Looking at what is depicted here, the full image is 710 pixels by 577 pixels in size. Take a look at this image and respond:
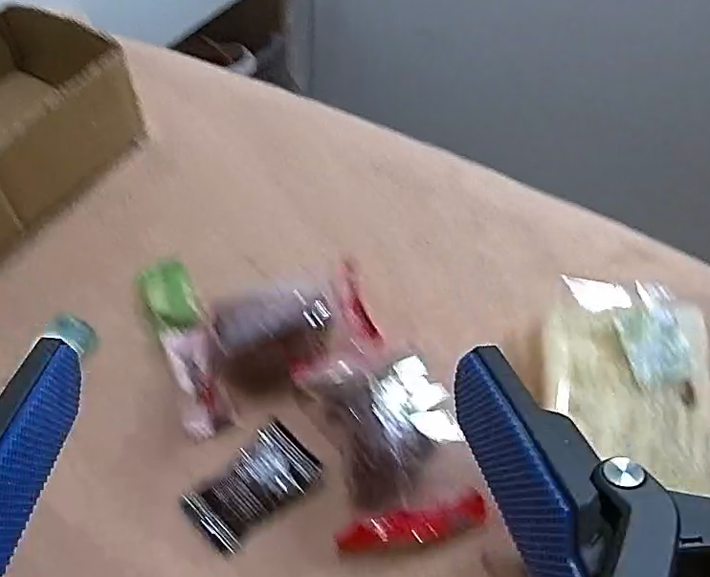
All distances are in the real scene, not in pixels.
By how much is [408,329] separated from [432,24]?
590 mm

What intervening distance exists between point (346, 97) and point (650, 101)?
1.564 ft

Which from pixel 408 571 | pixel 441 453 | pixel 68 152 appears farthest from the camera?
pixel 68 152

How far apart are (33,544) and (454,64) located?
28.93 inches

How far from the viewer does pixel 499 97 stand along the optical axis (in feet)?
2.454

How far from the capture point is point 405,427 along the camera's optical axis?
8.06 inches

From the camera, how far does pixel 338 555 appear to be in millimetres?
202

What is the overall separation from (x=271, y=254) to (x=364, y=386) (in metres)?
0.096

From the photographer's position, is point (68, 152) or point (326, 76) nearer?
point (68, 152)

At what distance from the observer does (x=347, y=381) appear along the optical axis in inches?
8.60

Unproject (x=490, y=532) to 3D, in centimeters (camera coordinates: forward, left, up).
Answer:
(20.6, -5.3, -9.3)

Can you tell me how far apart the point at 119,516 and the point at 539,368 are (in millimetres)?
171

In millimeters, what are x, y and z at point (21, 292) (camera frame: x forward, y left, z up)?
(266, 168, -6)

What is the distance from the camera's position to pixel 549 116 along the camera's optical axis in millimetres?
724

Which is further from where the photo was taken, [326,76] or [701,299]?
[326,76]

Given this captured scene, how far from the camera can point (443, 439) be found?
206mm

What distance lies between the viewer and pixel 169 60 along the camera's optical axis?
38.2 centimetres

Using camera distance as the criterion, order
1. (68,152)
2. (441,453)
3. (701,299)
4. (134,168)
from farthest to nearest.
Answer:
1. (134,168)
2. (68,152)
3. (701,299)
4. (441,453)

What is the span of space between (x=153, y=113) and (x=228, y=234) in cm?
12.0

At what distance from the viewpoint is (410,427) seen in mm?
205

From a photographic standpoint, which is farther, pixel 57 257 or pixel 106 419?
pixel 57 257

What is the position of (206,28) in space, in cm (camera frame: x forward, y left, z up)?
(78.8, 21.4, 38.2)

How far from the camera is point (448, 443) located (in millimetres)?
227
